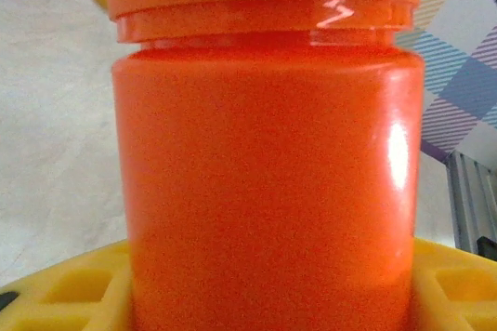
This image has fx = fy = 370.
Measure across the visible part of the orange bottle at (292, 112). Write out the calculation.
Actual size: about 4.9 cm
Opposite edges: (117, 112), (420, 112)
Apparent size = 420 - 117 = 303 px
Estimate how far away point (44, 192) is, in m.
0.316
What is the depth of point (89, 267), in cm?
7.0
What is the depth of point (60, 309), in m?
0.057
